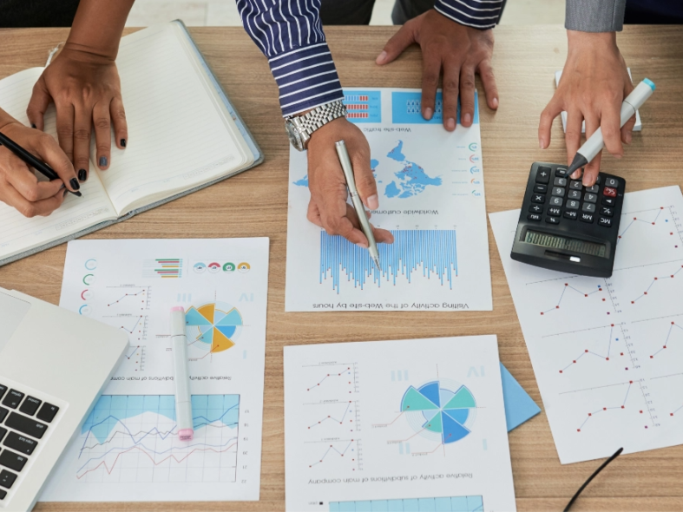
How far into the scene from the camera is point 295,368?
779mm

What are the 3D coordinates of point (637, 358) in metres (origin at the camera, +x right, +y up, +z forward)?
(0.36, -0.13, 0.79)

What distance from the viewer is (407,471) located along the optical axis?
0.73 metres

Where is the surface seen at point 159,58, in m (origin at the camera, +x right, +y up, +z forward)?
(-0.29, 0.31, 0.98)

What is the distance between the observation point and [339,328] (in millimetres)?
805

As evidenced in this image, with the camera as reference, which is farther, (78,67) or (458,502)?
(78,67)

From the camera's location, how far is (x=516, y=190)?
0.90 m

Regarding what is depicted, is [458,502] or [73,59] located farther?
[73,59]

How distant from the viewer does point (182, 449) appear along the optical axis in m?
0.74

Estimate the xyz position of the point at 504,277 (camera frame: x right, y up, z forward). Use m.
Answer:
(0.22, -0.03, 0.84)

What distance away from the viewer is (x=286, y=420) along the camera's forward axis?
751 mm

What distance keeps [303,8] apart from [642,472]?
719mm

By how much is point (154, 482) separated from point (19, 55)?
2.36 ft

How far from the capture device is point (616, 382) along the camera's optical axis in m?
0.77

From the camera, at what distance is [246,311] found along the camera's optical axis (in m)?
0.81

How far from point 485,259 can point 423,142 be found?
21cm

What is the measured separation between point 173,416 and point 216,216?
28 cm

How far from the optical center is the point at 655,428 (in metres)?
0.75

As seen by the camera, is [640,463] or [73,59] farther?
[73,59]

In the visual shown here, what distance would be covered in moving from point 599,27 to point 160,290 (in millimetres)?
716

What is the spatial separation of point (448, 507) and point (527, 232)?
365mm
